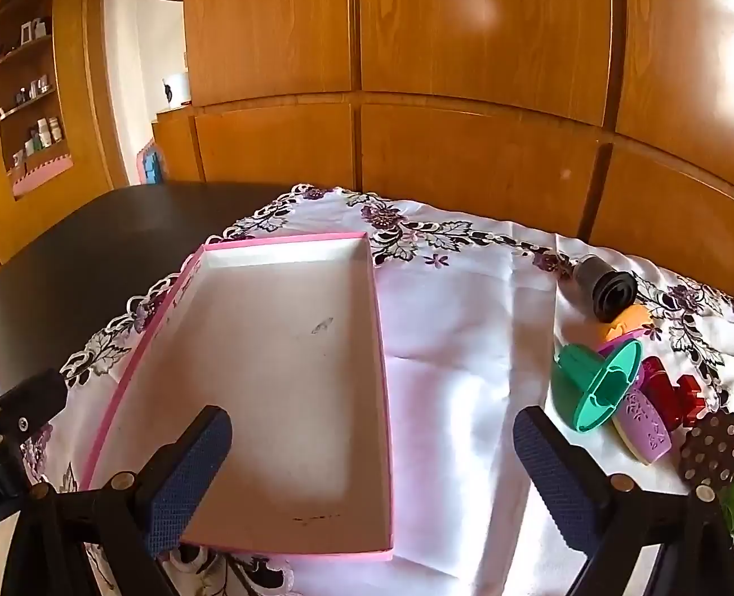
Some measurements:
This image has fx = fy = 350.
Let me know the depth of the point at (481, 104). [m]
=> The camera is 0.42 m from the point at (481, 104).
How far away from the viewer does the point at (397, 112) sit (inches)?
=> Estimated at 19 in.
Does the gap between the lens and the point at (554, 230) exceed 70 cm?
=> no
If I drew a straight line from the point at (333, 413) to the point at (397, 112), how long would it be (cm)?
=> 45 cm
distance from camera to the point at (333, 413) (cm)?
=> Looks like 22 cm.
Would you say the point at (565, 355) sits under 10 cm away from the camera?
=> no
